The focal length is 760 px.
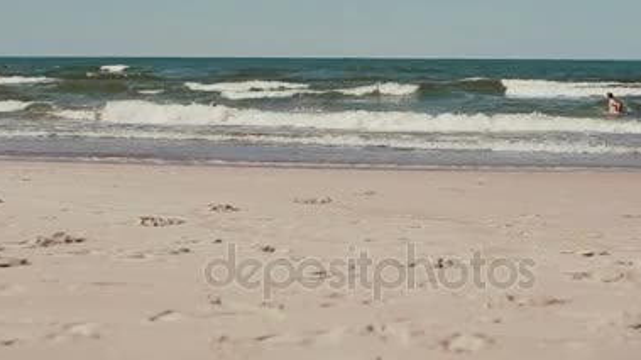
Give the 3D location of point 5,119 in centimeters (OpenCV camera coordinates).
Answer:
(-830, -162, 2075)

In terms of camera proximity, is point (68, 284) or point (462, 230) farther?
point (462, 230)

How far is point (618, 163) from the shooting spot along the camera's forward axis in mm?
12447

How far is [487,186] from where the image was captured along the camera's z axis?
30.8 feet

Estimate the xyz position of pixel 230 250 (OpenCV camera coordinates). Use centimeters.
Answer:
(-65, 52, 565)

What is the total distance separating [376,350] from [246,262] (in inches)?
74.0

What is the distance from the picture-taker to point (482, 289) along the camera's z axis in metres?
4.61

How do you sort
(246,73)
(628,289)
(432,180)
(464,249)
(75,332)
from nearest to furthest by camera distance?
1. (75,332)
2. (628,289)
3. (464,249)
4. (432,180)
5. (246,73)

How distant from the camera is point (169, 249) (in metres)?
5.70

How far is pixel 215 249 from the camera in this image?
570 cm

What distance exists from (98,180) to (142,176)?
619 mm

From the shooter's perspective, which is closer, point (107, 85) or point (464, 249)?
point (464, 249)

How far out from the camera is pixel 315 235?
6.26 meters

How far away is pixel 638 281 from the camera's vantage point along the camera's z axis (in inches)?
190

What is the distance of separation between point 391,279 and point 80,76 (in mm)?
34198

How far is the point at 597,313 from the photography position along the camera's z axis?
13.6 feet

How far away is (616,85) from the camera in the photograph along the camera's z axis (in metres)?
34.3

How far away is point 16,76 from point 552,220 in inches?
1476

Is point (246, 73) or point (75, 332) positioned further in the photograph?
point (246, 73)

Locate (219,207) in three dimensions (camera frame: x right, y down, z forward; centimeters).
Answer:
(-100, 27, 764)

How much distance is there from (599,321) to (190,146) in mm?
11387

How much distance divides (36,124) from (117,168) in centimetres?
929

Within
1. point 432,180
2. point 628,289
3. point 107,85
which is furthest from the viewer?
point 107,85
